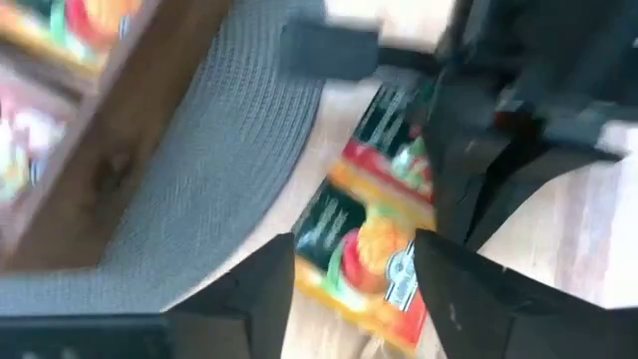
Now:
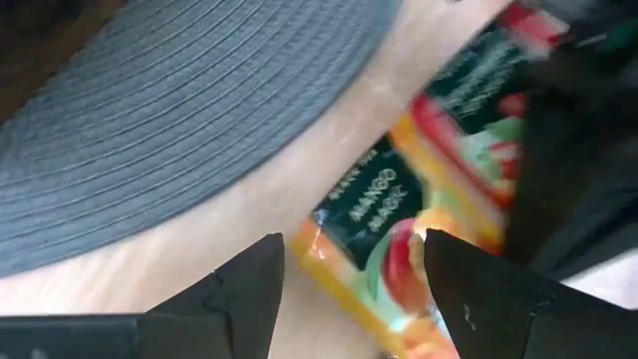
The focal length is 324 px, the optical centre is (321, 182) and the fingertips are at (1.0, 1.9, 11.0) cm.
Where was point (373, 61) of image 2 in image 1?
[311, 135]
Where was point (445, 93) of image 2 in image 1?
[367, 138]
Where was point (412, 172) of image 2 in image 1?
[353, 198]
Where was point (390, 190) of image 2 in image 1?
[337, 213]
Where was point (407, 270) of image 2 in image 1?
[359, 267]
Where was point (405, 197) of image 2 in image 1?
[348, 216]
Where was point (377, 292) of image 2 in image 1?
[338, 284]
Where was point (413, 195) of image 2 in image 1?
[356, 212]
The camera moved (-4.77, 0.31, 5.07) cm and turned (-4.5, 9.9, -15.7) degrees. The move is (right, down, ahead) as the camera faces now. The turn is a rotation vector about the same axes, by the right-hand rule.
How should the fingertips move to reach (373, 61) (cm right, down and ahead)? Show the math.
Match in image 1: (311, 135)
Lens distortion: small
Corrected for the turn = (311, 135) rotated by (4.5, -9.9, 15.7) degrees = (271, 99)
Shift in x = 271 - 373 = -102 px
Pixels from centre = 271 - 321 = -50 px
Depth = (focal length × move right - pixels from centre × move ahead) / shift = (324 × (-4.77) - (-50) × 5.07) / (-102) = (-1545.48 - (-253.5)) / (-102) = -1291.98 / (-102) = 12.7 cm
Right of the camera = (x - centre x) × depth / focal length = (373 - 321) × 12.7 / 324 = 2.0 cm
Down from the camera = (y - centre y) × depth / focal length = (61 - 182) × 12.7 / 324 = -4.7 cm
Offset = (right, down, depth) - fingertips = (2.0, -4.7, 12.7) - (1.0, 1.9, 11.0) = (1.0, -6.6, 1.7) cm
If I closed now, would that point be between the fingertips? no
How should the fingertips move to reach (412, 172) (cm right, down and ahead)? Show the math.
Match in image 1: (353, 198)
Lens distortion: small
Corrected for the turn = (353, 198) rotated by (4.5, -9.9, 15.7) degrees = (295, 173)
Shift in x = 295 - 412 = -117 px
Pixels from centre = 295 - 321 = -26 px
Depth = (focal length × move right - pixels from centre × move ahead) / shift = (324 × (-4.77) - (-26) × 5.07) / (-117) = (-1545.48 - (-131.82)) / (-117) = -1413.66 / (-117) = 12.1 cm
Right of the camera = (x - centre x) × depth / focal length = (412 - 321) × 12.1 / 324 = 3.4 cm
Down from the camera = (y - centre y) × depth / focal length = (172 - 182) × 12.1 / 324 = -0.4 cm
Offset = (right, down, depth) - fingertips = (3.4, -0.4, 12.1) - (1.0, 1.9, 11.0) = (2.4, -2.3, 1.1) cm
If I closed now, would that point be between the fingertips? no
